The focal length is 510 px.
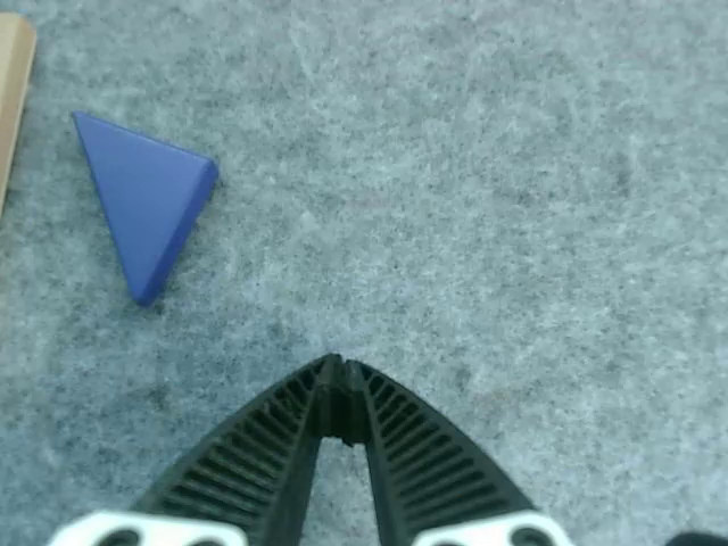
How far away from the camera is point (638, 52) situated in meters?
0.164

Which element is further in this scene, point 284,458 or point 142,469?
point 142,469

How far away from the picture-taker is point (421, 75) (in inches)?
6.50

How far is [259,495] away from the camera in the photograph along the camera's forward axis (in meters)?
0.083

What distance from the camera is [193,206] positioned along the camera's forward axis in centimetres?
15.0

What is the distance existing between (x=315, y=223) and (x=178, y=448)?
74 mm

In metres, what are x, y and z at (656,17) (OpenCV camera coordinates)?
(0.091, -0.083, 0.167)

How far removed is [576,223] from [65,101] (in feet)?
0.545

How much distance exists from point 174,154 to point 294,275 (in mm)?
50

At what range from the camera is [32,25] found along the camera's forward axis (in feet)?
0.573

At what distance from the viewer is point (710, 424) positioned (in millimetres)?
138

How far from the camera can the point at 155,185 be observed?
0.149 metres

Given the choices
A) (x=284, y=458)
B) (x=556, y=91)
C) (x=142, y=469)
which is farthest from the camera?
(x=556, y=91)

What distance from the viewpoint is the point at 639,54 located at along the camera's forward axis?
164 mm

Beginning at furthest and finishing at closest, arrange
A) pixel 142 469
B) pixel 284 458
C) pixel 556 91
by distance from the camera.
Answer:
pixel 556 91 → pixel 142 469 → pixel 284 458

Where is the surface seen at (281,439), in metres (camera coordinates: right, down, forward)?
(-0.018, 0.032, 0.098)

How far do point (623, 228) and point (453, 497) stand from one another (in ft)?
0.338

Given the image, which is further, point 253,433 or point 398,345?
point 398,345

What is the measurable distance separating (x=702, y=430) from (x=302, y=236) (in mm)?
123

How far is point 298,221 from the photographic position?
15.5cm

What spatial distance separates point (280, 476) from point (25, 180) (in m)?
0.135

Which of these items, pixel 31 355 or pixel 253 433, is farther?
pixel 31 355

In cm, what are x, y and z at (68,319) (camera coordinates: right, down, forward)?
(-9.0, 1.3, 15.0)
